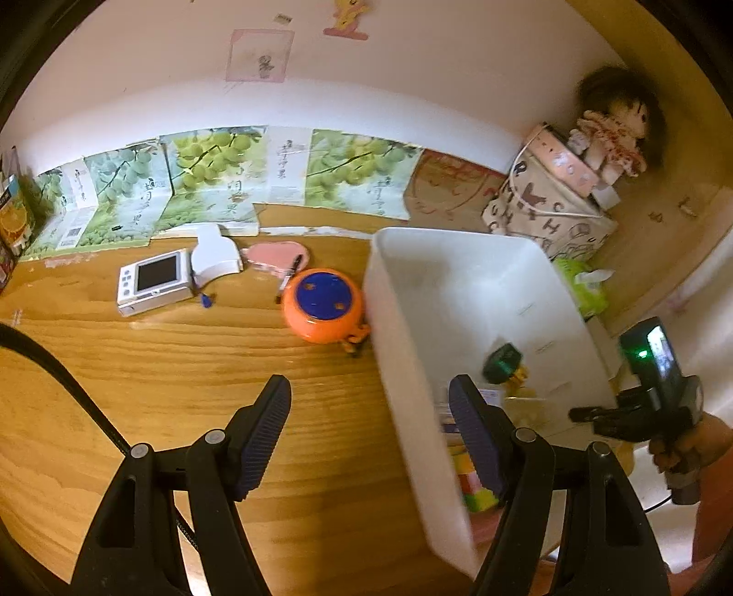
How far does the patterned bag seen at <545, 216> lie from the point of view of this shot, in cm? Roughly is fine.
32
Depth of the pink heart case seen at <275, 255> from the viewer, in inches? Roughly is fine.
11
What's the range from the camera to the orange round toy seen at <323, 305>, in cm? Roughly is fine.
25
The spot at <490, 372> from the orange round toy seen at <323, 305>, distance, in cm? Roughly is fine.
18
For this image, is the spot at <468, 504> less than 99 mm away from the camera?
No.
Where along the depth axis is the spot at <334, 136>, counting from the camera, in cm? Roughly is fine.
31
